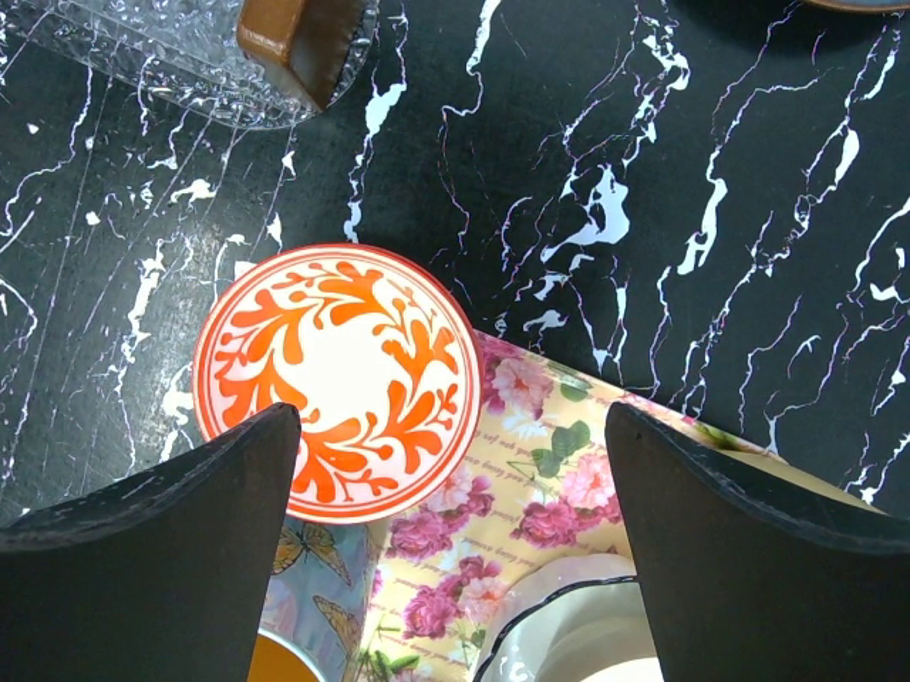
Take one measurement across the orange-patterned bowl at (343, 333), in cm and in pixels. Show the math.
Real size ≈ 11.5 cm
Edges: (236, 282), (446, 474)
Size in pixels = √((446 − 236)² + (474 − 282)²) = 285 px
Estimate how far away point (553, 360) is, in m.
0.299
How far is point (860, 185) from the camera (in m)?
0.292
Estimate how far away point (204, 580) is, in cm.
9.4
